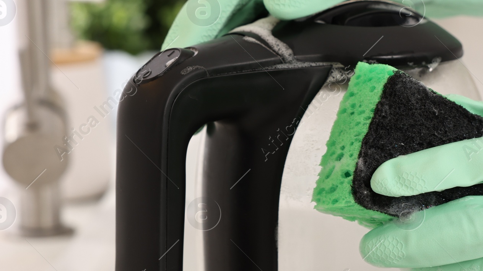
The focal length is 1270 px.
the black kettle lid depth value: 578 millimetres
the electric kettle depth value: 608 millimetres
straight-line distance the black kettle lid at (368, 36) to the cleaning sponge at (390, 135): 61 millimetres
distance camera to the black kettle handle: 559 millimetres
the cleaning sponge at (390, 135) depth value: 537 millimetres
depth reading for the spot at pixel (145, 205): 560 millimetres
the electric kettle at (296, 266) to the black kettle handle at (162, 210) straight line: 82 millimetres
